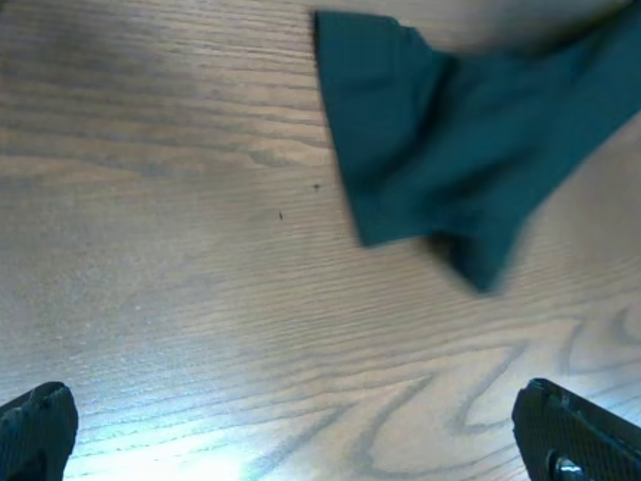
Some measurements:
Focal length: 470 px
How far off is the spot at (x=513, y=212) from whoever took this picture?
About 16.9 inches
how far away is the spot at (x=572, y=239) from the camera in this shot
About 19.3 inches
what is distance of the spot at (x=458, y=349) to the camera
About 15.7 inches
How far does the camera sit from the spot at (x=7, y=39)?
About 10.7 inches
Let me check the distance from the spot at (x=572, y=239) to the spot at (x=7, y=39).
About 20.2 inches
Depth of the spot at (x=474, y=457) from the viewer?
About 15.4 inches
Between the spot at (x=458, y=349) and the spot at (x=287, y=133), what's the distance?
About 9.0 inches
Along the viewing direction, how far away is the spot at (x=421, y=349)?
About 15.0 inches
